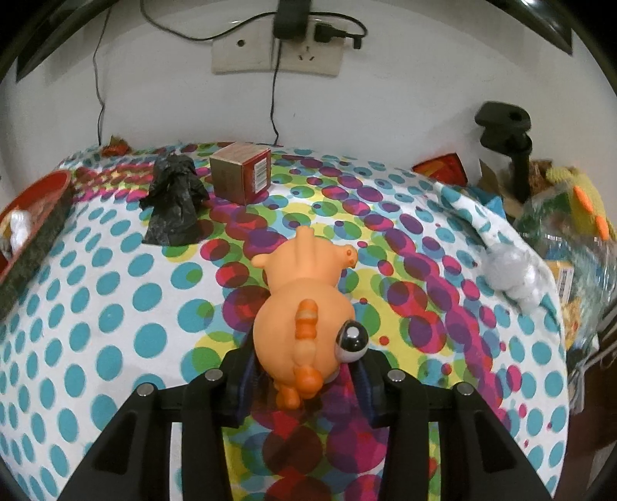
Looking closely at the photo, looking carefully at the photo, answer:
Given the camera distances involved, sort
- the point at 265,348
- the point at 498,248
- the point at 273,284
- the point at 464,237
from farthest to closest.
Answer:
the point at 464,237
the point at 498,248
the point at 273,284
the point at 265,348

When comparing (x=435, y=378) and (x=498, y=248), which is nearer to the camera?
(x=435, y=378)

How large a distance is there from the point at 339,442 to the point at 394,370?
0.056 meters

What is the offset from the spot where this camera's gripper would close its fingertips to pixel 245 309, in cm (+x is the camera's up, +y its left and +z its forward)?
(1.0, 3.8, 1.3)

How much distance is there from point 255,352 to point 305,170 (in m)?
0.229

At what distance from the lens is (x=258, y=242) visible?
18.1 cm

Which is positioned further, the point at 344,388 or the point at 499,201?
the point at 499,201

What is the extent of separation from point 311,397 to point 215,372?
0.115 feet

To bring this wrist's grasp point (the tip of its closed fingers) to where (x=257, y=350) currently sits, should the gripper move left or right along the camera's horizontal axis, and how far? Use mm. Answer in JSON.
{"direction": "left", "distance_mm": 20}

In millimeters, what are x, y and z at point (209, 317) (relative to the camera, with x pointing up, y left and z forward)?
(-32, 58, 136)

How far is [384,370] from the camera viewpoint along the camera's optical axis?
8.0 centimetres

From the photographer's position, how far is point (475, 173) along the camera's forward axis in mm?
286

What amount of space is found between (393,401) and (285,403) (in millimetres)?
40

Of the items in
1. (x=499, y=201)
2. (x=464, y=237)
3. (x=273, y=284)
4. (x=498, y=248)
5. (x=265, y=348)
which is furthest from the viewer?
(x=499, y=201)

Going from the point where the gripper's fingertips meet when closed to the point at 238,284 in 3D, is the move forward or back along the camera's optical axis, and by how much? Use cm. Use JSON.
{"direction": "forward", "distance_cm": 2.5}

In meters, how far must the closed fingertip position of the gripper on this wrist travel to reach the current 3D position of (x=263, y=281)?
0.049

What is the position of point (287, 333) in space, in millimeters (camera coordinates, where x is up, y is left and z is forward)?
(-25, 6, 84)

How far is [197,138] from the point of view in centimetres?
31.0

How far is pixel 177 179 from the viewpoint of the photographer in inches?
6.73

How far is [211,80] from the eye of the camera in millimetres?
238

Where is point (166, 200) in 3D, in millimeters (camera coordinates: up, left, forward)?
(55, 114, 169)

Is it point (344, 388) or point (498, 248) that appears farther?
point (498, 248)

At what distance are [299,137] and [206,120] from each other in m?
0.145

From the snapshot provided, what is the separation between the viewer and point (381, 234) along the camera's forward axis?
0.201 m

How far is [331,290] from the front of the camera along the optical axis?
9.7 centimetres

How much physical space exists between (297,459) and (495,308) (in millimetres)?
192

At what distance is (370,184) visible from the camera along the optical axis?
0.855 feet
